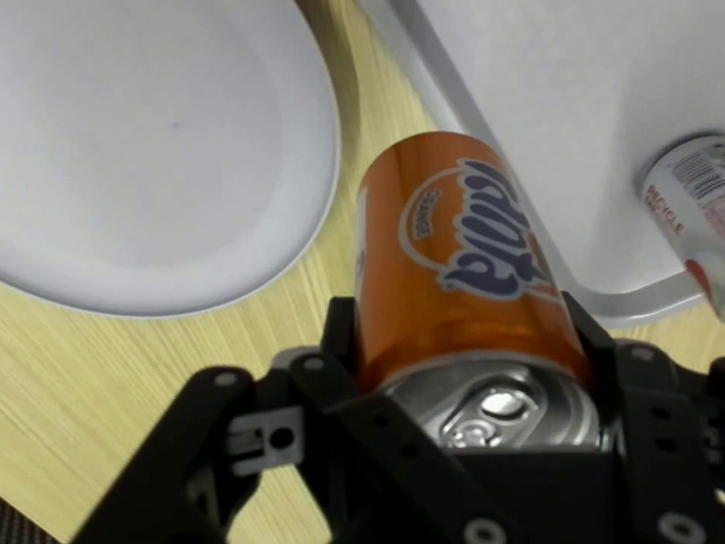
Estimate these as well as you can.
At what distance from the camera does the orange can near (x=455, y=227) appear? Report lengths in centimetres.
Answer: about 15 cm
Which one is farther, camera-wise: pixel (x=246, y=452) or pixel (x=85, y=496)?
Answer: pixel (x=85, y=496)
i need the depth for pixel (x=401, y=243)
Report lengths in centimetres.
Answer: about 15 cm
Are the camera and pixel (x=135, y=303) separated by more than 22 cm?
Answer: yes
